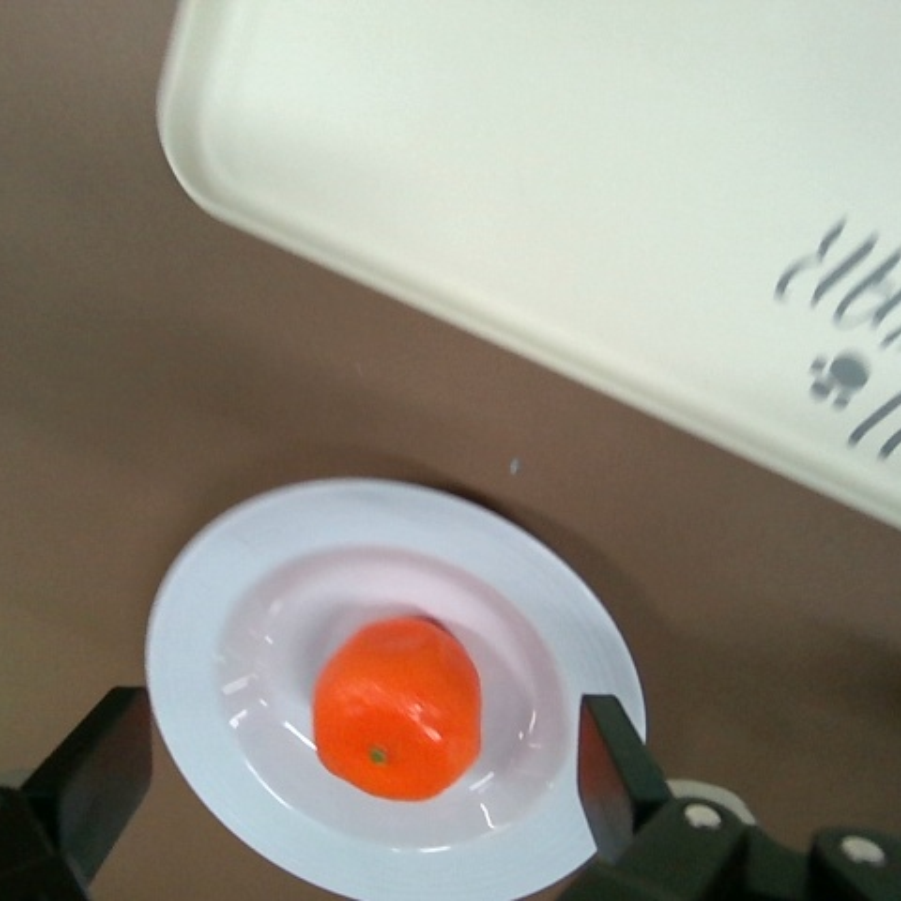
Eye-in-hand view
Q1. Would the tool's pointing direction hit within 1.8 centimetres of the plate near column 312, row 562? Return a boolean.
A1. False

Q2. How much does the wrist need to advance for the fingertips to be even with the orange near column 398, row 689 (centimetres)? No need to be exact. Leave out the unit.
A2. 11

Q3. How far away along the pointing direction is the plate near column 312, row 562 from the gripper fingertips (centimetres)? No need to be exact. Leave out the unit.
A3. 14

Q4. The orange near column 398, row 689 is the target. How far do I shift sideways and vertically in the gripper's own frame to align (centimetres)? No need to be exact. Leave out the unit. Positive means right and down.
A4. (1, 4)

